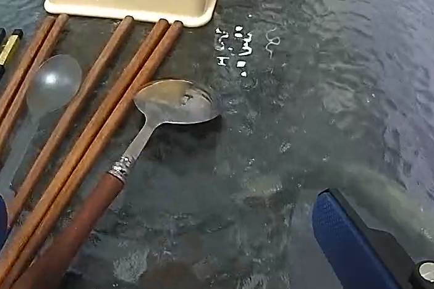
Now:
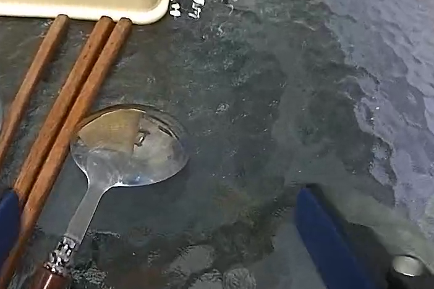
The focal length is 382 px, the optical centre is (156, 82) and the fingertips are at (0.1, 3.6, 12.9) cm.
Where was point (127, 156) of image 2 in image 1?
[175, 108]
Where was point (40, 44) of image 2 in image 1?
[110, 36]
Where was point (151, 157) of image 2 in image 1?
[192, 111]
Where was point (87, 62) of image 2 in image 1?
[147, 49]
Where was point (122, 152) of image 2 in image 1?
[171, 105]
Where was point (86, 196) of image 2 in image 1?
[143, 128]
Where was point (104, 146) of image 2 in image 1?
[158, 100]
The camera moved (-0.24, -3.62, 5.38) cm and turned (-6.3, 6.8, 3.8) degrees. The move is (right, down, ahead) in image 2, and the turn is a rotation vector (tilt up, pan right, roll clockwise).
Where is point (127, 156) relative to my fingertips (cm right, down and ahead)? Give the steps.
Match in image 1: (175, 108)
Lens distortion: small
With the camera's turn undone = (175, 108) rotated by (6.3, -6.8, -3.8) degrees = (130, 66)
Shift in y = 66 - 156 = -90 px
Pixels from centre = 66 - 82 = -16 px
Depth = (focal length * move down - pixels from centre * move ahead) / shift = (382 * (-3.62) - (-16) * 5.38) / (-90) = (-1382.84 - (-86.08)) / (-90) = -1296.76 / (-90) = 14.4 cm
Right of the camera = (x - centre x) * depth / focal length = (127 - 156) * 14.4 / 382 = -1.1 cm
Down from the camera = (y - centre y) * depth / focal length = (156 - 82) * 14.4 / 382 = 2.8 cm
From the fingertips = (right, down, depth) - fingertips = (-1.1, 2.8, 14.4) - (0.1, 3.6, 12.9) = (-1.2, -0.8, 1.5) cm
Between the fingers? no
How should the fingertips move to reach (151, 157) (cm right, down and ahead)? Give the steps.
Match in image 1: (192, 111)
Lens distortion: small
With the camera's turn undone = (192, 111) rotated by (6.3, -6.8, -3.8) degrees = (147, 68)
Shift in y = 68 - 157 = -89 px
Pixels from centre = 68 - 82 = -14 px
Depth = (focal length * move down - pixels from centre * move ahead) / shift = (382 * (-3.62) - (-14) * 5.38) / (-89) = (-1382.84 - (-75.32)) / (-89) = -1307.52 / (-89) = 14.7 cm
Right of the camera = (x - centre x) * depth / focal length = (151 - 156) * 14.7 / 382 = -0.2 cm
Down from the camera = (y - centre y) * depth / focal length = (157 - 82) * 14.7 / 382 = 2.9 cm
From the fingertips = (right, down, depth) - fingertips = (-0.2, 2.9, 14.7) - (0.1, 3.6, 12.9) = (-0.3, -0.7, 1.8) cm
Between the fingers? no
